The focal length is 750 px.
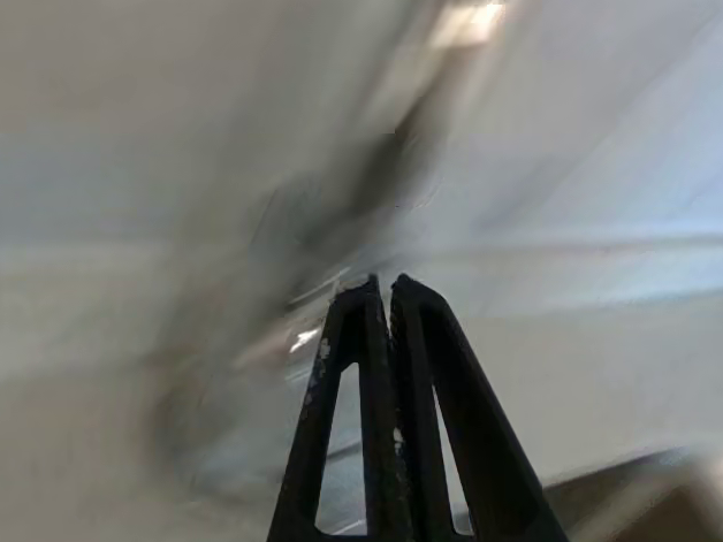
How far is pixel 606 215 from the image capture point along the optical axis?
1.326 ft

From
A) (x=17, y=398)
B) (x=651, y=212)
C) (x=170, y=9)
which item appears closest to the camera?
(x=170, y=9)

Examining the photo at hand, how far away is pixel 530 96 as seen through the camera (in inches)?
11.93

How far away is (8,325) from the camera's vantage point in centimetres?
24.5

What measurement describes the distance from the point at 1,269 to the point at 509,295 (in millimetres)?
265

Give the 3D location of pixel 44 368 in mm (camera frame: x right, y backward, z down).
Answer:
(-113, -259, 35)

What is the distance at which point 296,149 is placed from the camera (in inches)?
10.19

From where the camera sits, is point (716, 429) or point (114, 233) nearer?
point (114, 233)

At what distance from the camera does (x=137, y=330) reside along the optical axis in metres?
0.274

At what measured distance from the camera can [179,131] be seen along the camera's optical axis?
231mm

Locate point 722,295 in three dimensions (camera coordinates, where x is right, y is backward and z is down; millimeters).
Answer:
(250, -538, 18)

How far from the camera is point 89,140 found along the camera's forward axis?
0.721 feet

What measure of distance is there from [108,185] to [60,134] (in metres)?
0.024

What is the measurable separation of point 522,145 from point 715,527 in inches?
8.79

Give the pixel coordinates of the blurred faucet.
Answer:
(321, 223)

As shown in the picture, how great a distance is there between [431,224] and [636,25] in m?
0.109

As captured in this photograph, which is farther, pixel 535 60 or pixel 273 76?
pixel 535 60

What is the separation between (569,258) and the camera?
1.374 feet
